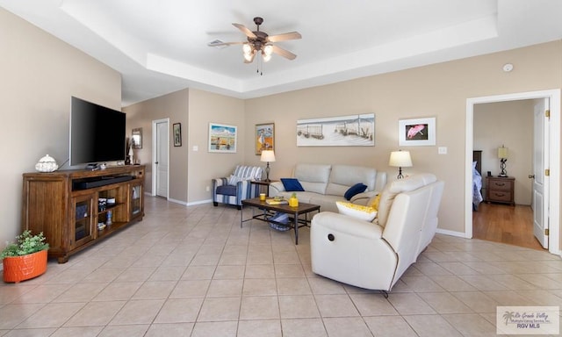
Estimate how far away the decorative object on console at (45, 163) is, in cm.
269.9
